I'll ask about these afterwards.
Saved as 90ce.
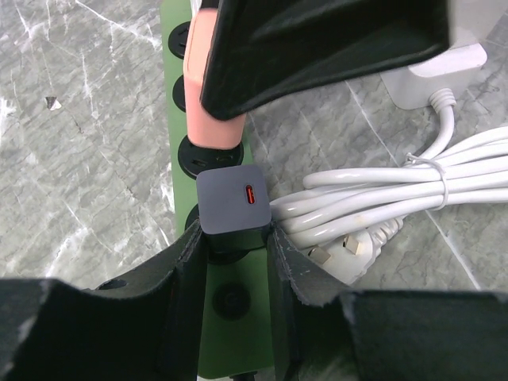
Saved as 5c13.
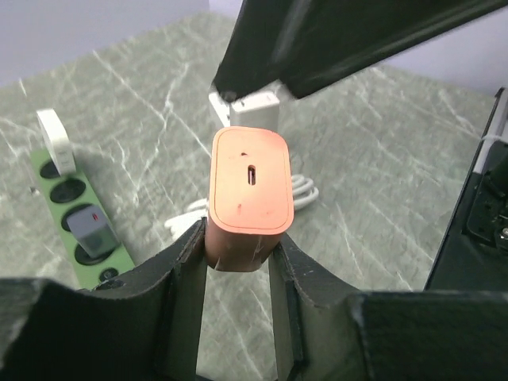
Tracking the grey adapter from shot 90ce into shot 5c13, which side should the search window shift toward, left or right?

left

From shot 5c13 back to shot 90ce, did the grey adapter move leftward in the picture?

no

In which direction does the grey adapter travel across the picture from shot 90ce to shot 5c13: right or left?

left

